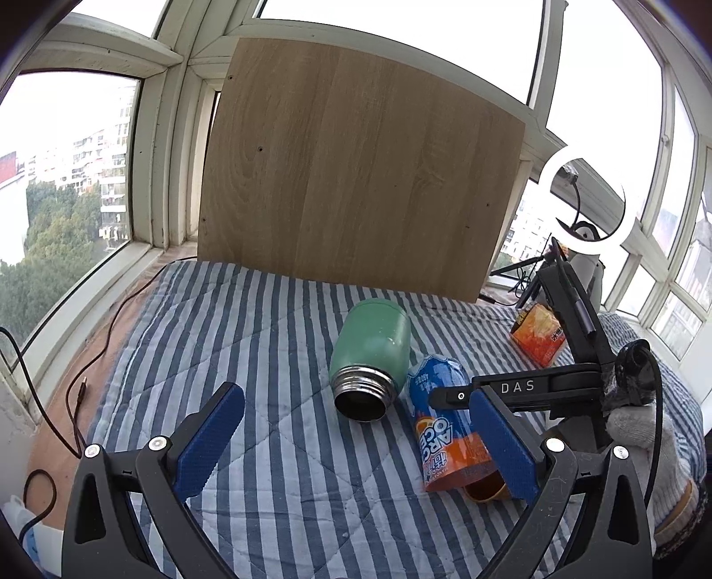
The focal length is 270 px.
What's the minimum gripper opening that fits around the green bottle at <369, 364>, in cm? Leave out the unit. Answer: 7.1
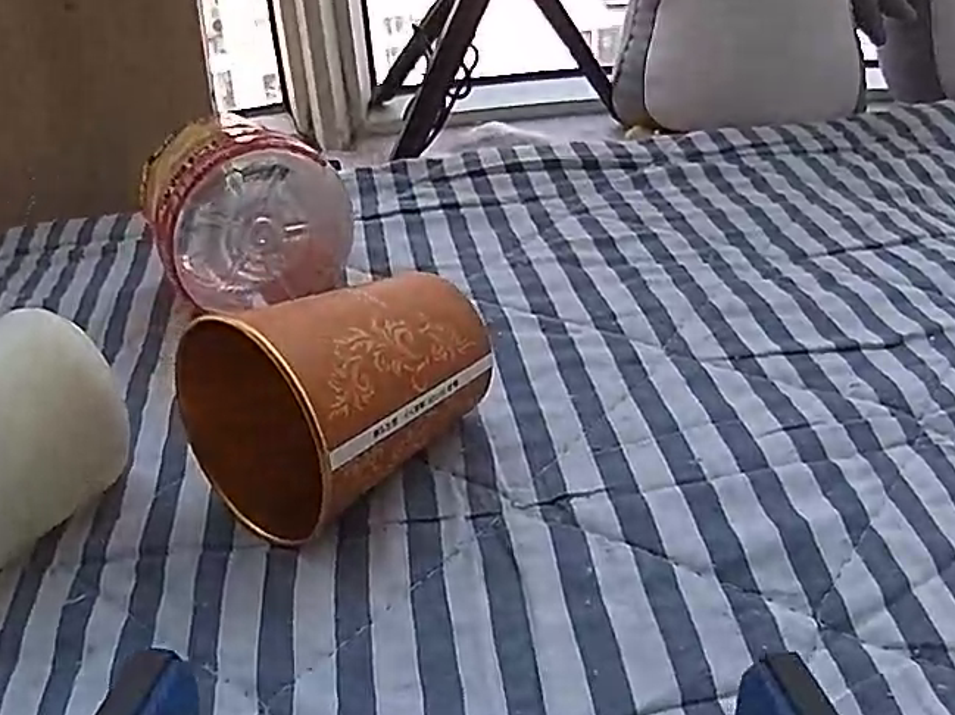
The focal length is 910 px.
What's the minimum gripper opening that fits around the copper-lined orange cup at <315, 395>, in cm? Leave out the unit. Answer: 6.0
